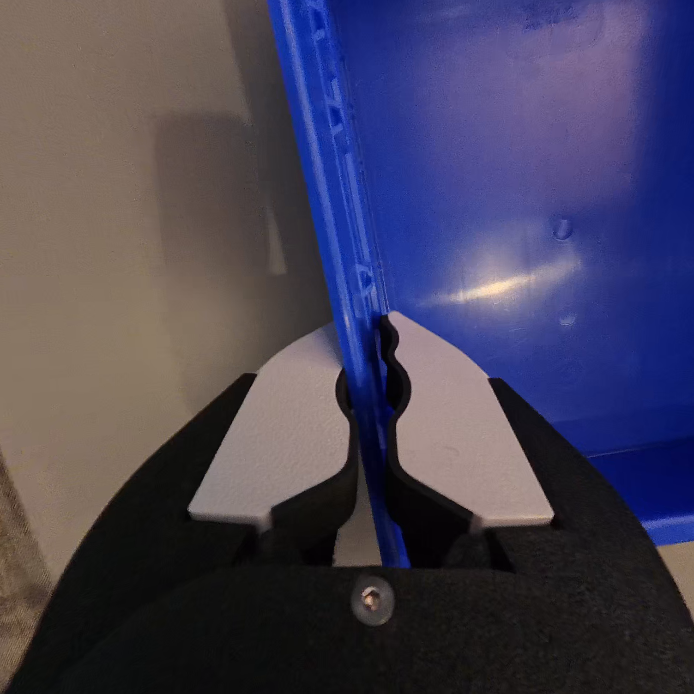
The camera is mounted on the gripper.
Operator: depth of the spot at column 316, row 396
Answer in millimetres.
Robot: 90 mm
Operator: How far would I have to move to get from the spot at column 627, row 164 to the spot at column 308, row 58 in a straight line, in millimetres?
Robot: 162 mm
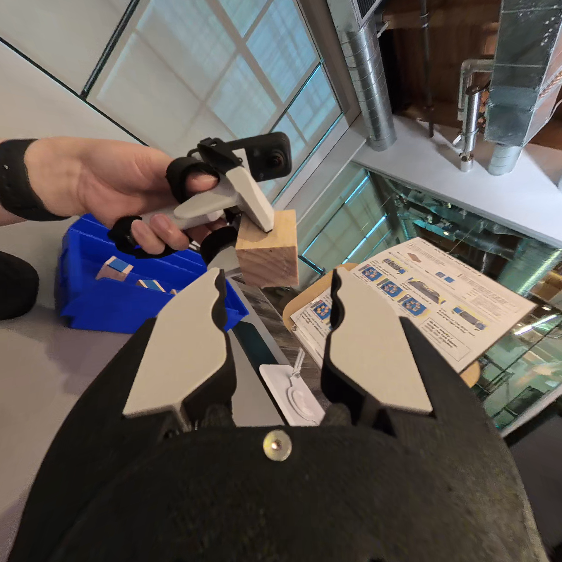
Operator: depth of the spot at column 203, row 313
Answer in millimetres.
Robot: 93 mm
Operator: How far would I have to move to get from the spot at column 63, row 179 to the spot at column 255, row 40 in a straight line, in millimetres?
Robot: 3182 mm
